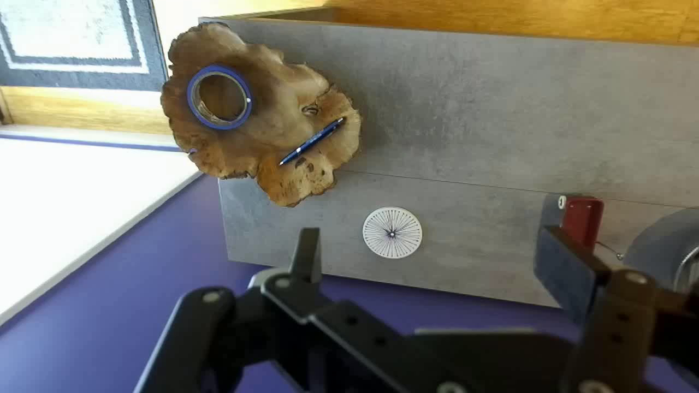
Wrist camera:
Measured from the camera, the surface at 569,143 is 58 centimetres away.
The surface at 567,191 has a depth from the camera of 62 centimetres.
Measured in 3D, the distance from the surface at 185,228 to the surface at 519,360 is 100 centimetres.
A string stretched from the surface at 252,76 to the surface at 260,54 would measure 5 centimetres.
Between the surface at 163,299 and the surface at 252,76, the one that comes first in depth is the surface at 252,76.
